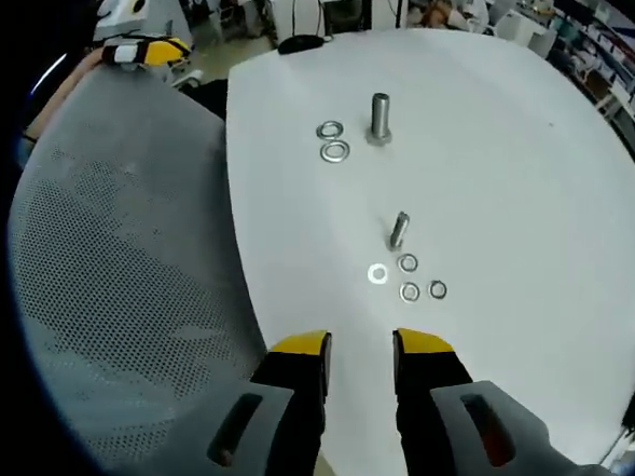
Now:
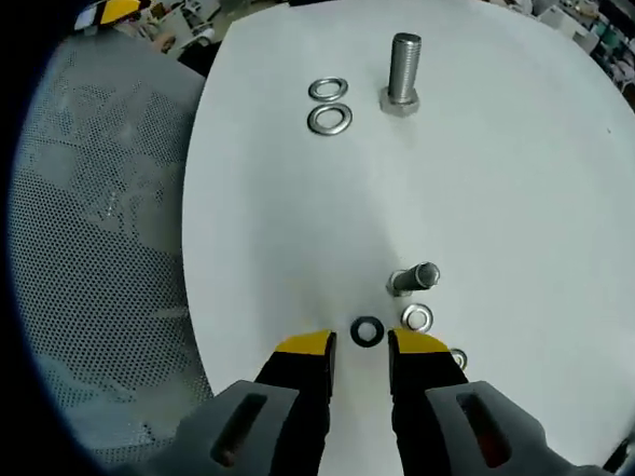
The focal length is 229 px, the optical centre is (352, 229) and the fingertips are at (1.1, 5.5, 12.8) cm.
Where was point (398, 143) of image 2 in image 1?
[382, 164]
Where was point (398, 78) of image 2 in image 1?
[377, 122]
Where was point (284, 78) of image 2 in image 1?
[292, 123]
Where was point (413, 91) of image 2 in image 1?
[387, 129]
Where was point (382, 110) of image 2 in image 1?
[368, 143]
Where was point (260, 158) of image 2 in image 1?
[289, 180]
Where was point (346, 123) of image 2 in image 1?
[345, 154]
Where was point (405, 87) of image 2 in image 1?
[382, 128]
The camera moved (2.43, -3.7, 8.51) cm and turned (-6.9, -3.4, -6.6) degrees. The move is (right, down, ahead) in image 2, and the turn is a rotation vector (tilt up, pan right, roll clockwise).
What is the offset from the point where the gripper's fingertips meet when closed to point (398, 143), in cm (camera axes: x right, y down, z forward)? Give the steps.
In image 1: (382, 164)
Lens distortion: small
Corrected for the turn = (382, 164) rotated by (6.9, 3.4, 6.6) degrees = (407, 137)
Disparity in x = 407 − 398 = 9 px, too small to triangulate
Estimated depth ≈ 15.6 cm
Right of the camera ≈ 3.3 cm
Down from the camera ≈ -6.3 cm
Offset = (right, down, depth) − fingertips = (3.3, -6.3, 15.6) − (1.1, 5.5, 12.8) = (2.2, -11.8, 2.8) cm
Would closing now pinch that exact spot? no
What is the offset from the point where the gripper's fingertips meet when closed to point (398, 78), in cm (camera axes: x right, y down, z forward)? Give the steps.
In image 1: (377, 122)
Lens distortion: too large to triangulate
Estimated depth ≈ 13.3 cm
Right of the camera ≈ 3.2 cm
Down from the camera ≈ -10.6 cm
Offset = (right, down, depth) − fingertips = (3.2, -10.6, 13.3) − (1.1, 5.5, 12.8) = (2.1, -16.1, 0.5) cm
Would closing now pinch that exact spot? no
